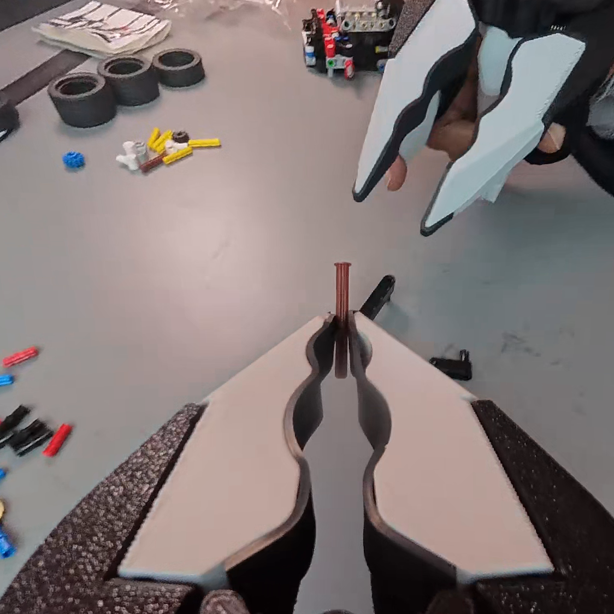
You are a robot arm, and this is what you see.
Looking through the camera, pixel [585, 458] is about 18.9cm away.
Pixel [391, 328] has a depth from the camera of 24.5cm.
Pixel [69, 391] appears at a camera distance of 22.9cm.
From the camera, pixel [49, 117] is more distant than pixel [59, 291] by 12.9cm.
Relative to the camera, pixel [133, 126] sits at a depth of 39.2cm.
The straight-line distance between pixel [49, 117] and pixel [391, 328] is 33.8cm.
